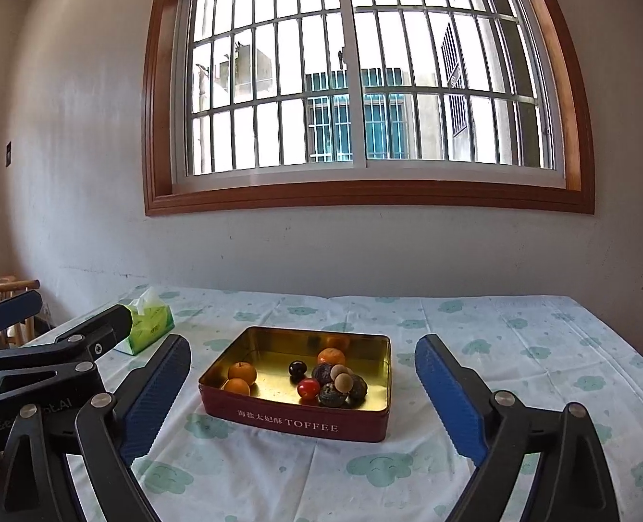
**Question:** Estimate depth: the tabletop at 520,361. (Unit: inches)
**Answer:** 15.6 inches

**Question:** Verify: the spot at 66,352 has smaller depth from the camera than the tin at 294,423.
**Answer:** Yes

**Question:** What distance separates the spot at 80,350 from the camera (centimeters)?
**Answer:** 8.8 centimeters

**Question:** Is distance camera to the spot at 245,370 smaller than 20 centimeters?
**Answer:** No

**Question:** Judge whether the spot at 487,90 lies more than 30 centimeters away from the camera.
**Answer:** Yes

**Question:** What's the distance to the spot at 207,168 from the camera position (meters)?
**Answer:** 1.102 meters

